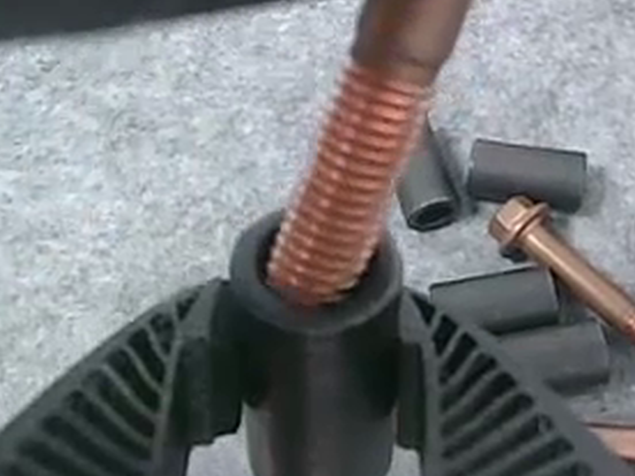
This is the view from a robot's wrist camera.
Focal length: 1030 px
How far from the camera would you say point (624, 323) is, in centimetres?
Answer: From where the picture was taken, point (624, 323) is about 28.5 cm away.
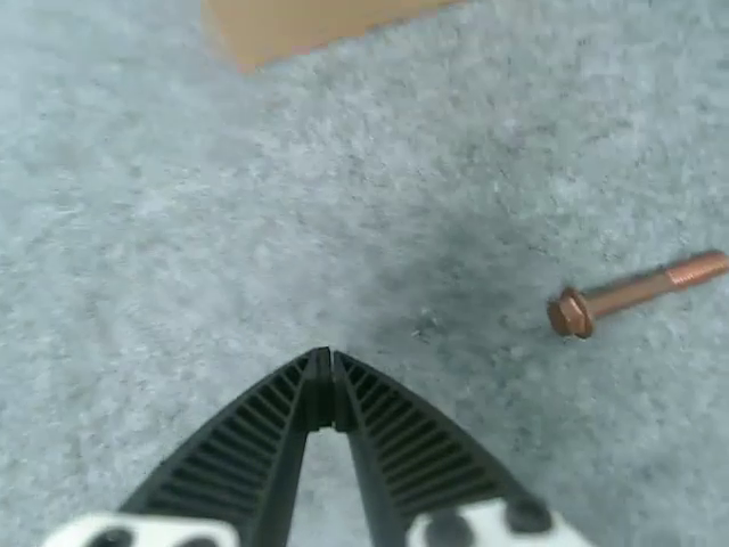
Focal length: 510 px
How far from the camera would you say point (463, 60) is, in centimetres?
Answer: From where the picture was taken, point (463, 60) is about 24.9 cm away.
